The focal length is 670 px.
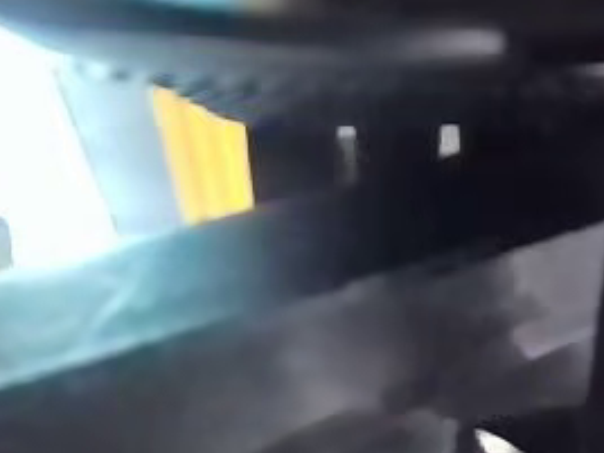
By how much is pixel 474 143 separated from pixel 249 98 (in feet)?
0.080

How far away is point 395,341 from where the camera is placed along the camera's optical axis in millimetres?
65

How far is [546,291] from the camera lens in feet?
0.209

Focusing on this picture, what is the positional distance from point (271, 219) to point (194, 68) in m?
0.019

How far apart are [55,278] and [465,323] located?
4.0 centimetres

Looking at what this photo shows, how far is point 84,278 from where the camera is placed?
7.1 centimetres

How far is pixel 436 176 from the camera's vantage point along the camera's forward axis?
2.86 inches

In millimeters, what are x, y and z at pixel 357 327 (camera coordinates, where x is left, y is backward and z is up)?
(-5, -64, -10)

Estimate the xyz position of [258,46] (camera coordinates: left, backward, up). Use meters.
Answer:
(0.003, -0.056, 0.014)

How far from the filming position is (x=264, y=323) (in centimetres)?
6.3

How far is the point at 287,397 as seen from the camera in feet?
0.215

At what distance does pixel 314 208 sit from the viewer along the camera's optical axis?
73 mm

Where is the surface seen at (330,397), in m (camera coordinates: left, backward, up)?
(-0.003, -0.066, -0.017)

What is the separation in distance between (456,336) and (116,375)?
31mm

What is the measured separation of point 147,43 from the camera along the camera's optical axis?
0.191ft

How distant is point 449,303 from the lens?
0.209 ft
